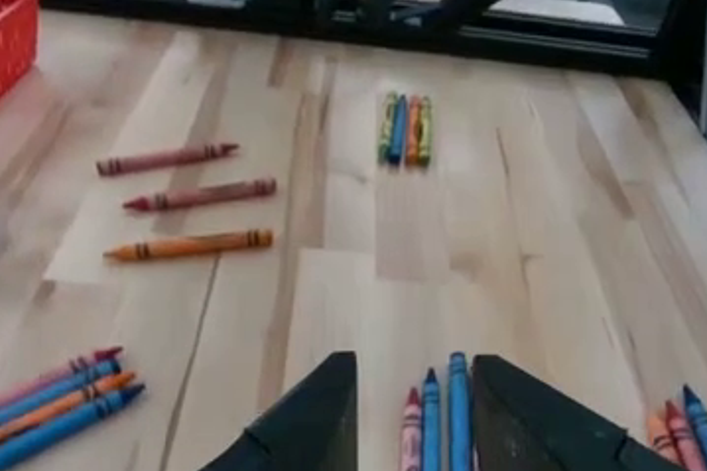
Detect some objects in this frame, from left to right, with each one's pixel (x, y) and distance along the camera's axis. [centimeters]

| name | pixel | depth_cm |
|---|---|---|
| orange crayon | [203, 152] | 42.1 |
| orange crayon | [217, 243] | 35.9 |
| orange crayon | [260, 188] | 40.1 |
| blue crayon | [394, 156] | 44.4 |

